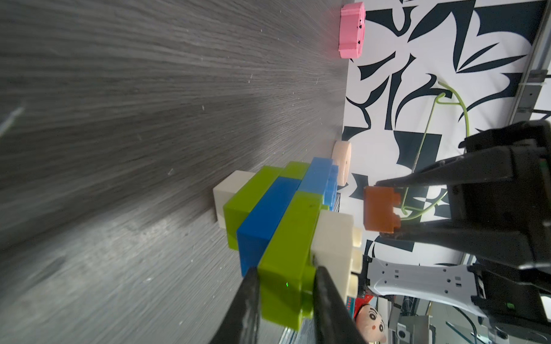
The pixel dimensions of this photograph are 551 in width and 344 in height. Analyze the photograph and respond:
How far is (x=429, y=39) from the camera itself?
54.3cm

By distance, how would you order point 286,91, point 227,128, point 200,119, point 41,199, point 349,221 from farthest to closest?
point 286,91 > point 227,128 > point 200,119 > point 349,221 > point 41,199

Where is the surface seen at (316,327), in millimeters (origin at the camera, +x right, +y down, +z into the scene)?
(15, 53, 76)

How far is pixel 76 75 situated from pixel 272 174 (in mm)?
112

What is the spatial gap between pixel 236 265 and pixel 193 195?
0.093 metres

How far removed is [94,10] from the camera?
75mm

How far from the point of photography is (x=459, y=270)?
0.350m

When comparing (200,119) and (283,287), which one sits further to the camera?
(200,119)

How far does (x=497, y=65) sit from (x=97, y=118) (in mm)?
808

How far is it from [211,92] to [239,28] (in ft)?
0.174

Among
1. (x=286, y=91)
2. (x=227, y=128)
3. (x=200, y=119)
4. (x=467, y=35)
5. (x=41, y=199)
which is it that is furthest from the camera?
(x=467, y=35)

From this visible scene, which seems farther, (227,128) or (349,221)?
(227,128)

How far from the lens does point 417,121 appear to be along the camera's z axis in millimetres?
615

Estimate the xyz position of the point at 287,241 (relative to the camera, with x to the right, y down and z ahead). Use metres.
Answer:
(0.006, 0.030, 0.094)

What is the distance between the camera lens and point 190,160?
12.7cm

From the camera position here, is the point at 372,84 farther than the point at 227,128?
Yes

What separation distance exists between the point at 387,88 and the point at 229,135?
0.653 m

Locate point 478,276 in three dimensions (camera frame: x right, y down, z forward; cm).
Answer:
(33.4, 16.2, 32.7)

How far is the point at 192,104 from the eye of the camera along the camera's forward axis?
0.397ft

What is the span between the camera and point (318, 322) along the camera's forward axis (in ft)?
0.243

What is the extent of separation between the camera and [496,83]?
507 mm

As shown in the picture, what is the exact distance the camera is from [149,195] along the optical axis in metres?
0.108

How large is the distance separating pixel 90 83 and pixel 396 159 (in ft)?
2.523
